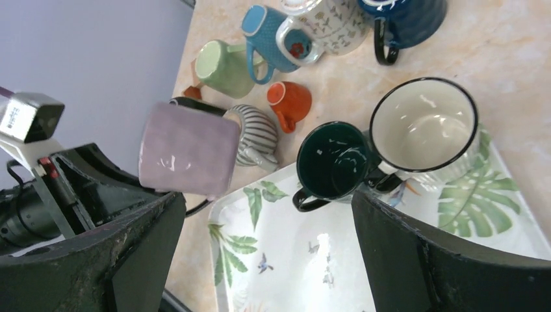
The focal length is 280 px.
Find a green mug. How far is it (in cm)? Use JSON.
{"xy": [221, 62], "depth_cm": 48.1}
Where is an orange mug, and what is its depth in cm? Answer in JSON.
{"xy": [290, 95], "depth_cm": 42.4}
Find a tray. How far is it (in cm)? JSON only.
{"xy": [290, 268], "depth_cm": 41.3}
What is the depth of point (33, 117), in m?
0.249
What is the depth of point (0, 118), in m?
0.254
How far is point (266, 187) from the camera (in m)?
0.472
